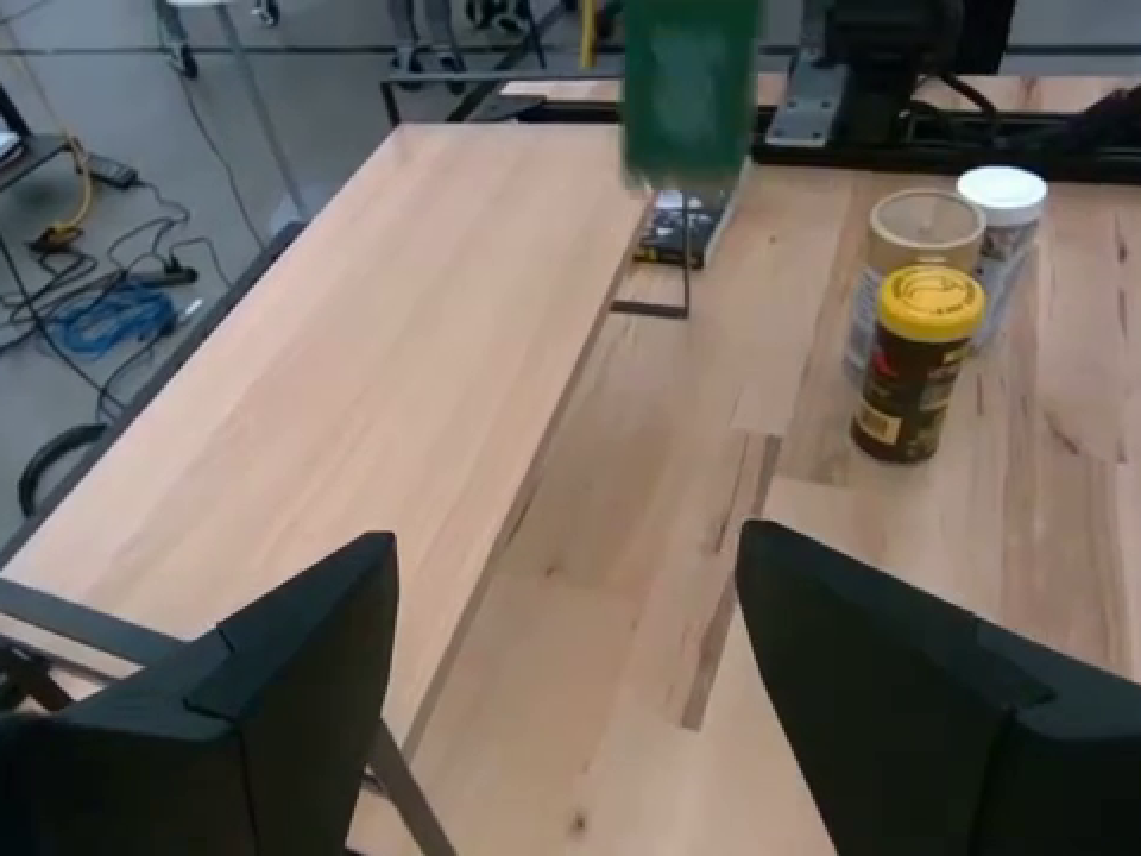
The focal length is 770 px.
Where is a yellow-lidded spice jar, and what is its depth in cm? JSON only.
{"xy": [928, 296], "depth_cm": 38.0}
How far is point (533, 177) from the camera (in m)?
0.451
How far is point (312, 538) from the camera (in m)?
0.294
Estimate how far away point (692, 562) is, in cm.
42.7
